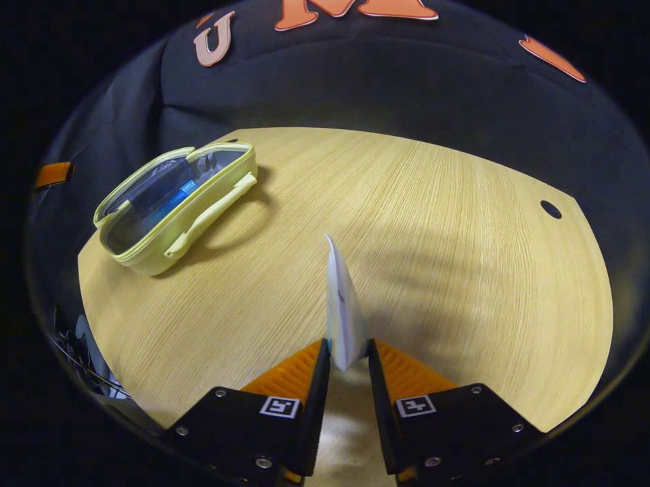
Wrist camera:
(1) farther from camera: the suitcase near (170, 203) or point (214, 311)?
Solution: The suitcase near (170, 203).
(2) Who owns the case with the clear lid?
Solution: I can't tell from the photo who owns it.
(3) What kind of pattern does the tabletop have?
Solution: Fine wood grain lines
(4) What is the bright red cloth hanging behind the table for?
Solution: The cloth behind the table is black or very dark, not bright red, and it seems to serve as a backdrop.
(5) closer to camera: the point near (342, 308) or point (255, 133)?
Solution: The point near (342, 308).
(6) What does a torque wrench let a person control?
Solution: It lets a person control how tightly a bolt or nut is turned.
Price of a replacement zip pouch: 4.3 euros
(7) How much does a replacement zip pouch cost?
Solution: 4.3 euros
